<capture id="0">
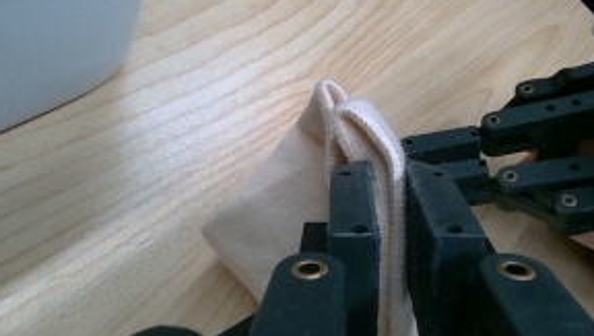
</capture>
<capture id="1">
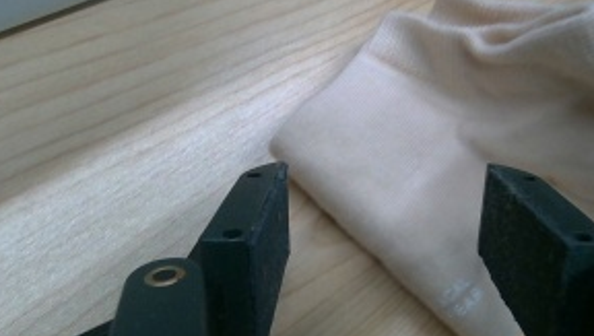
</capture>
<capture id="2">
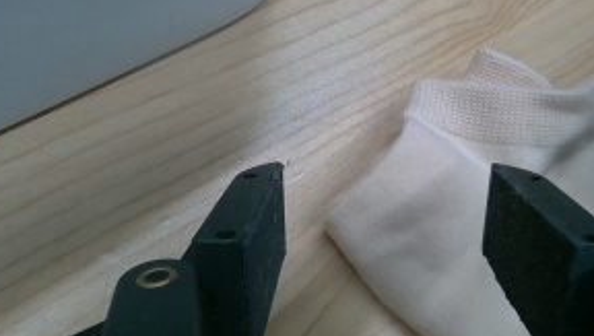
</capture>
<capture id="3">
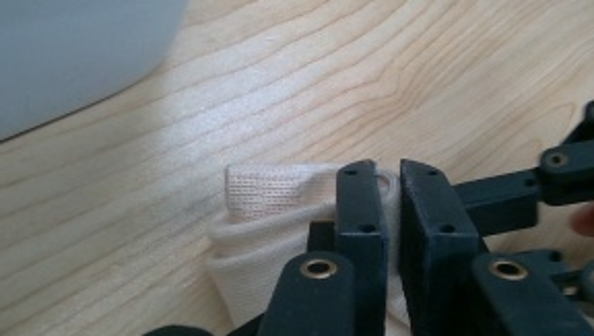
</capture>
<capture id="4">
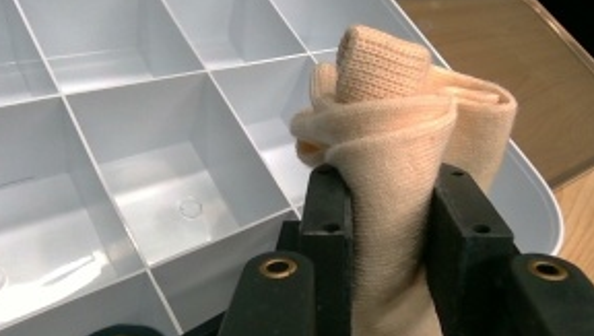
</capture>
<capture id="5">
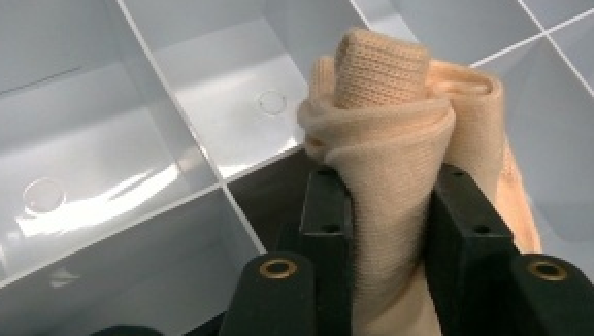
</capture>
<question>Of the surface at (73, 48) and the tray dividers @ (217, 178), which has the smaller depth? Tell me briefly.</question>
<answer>Pretty sure it's the tray dividers @ (217, 178).</answer>
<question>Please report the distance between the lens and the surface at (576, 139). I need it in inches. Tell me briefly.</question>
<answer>I'd estimate 6.1 inches.</answer>
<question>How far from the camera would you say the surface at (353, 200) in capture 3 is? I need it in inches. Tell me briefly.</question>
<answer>Somewhere near 3.5 inches.</answer>
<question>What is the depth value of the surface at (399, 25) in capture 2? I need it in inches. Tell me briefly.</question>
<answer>6.6 inches from the camera.</answer>
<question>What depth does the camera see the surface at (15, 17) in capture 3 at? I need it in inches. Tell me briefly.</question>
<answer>Estimated at 3.2 inches.</answer>
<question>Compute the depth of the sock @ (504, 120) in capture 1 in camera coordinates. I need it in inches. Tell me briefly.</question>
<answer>About 4.6 inches from the camera.</answer>
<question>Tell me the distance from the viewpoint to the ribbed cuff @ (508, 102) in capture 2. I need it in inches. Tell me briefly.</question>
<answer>The ribbed cuff @ (508, 102) in capture 2 sits about 4.9 inches away.</answer>
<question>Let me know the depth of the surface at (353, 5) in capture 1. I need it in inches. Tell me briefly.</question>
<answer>6.4 inches from the camera.</answer>
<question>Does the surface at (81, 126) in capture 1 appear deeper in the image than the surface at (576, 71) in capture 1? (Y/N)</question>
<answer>Y.</answer>
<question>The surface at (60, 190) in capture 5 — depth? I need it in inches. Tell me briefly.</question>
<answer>Roughly 6.1 inches from the viewpoint.</answer>
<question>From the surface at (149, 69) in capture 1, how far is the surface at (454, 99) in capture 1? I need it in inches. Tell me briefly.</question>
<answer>That's roughly 3.5 inches.</answer>
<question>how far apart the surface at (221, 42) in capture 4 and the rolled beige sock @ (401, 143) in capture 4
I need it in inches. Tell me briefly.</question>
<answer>About 9.7 inches apart.</answer>
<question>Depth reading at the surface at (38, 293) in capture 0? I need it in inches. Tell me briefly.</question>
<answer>Roughly 5.2 inches from the viewpoint.</answer>
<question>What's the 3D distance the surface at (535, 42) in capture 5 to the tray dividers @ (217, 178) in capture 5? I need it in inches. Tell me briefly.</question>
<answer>approx 4.7 inches</answer>
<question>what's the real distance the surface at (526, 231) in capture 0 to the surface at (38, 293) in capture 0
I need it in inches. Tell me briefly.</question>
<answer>That's roughly 8.4 inches.</answer>
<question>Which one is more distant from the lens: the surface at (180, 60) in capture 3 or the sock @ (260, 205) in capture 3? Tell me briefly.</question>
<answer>the surface at (180, 60) in capture 3</answer>
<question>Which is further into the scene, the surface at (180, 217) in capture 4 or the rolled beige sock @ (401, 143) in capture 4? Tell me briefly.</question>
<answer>The surface at (180, 217) in capture 4, it's more distant.</answer>
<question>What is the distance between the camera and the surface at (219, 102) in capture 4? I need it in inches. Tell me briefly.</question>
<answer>Close to 8.4 inches.</answer>
